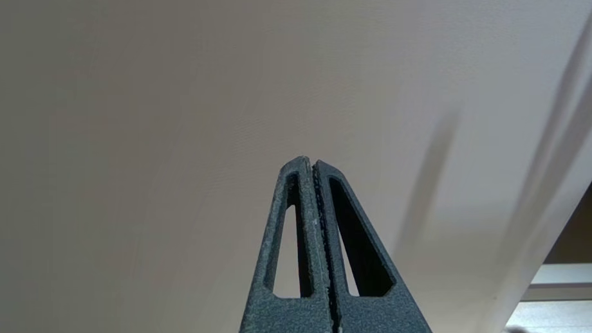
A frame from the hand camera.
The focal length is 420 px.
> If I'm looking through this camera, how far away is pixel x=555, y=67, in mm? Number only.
470
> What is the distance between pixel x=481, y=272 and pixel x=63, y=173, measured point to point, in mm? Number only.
630
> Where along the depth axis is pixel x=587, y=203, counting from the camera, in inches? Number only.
42.2
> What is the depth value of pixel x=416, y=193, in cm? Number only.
56.2
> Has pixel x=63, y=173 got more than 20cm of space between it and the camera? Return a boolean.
True
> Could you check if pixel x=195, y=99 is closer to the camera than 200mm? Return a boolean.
False
